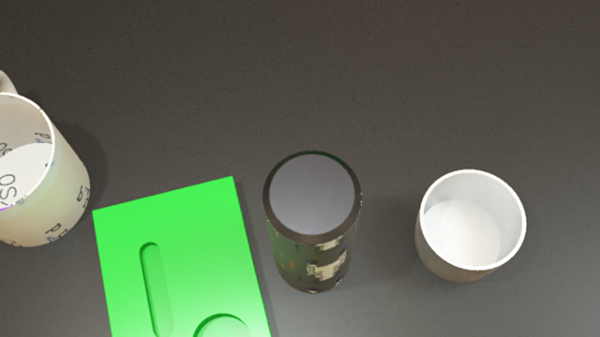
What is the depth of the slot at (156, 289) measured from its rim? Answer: about 0.3 inches
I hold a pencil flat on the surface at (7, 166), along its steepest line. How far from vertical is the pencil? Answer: about 90°
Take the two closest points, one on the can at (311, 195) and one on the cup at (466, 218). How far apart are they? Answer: about 1.7 inches
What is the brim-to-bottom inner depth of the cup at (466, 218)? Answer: about 1.8 inches
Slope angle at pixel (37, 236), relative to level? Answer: about 89°
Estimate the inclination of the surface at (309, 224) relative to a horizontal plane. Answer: about 0°
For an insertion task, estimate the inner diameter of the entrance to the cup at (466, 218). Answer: about 2.5 inches
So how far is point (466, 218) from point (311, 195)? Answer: about 6.8 inches
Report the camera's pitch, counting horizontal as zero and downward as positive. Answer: about 68°
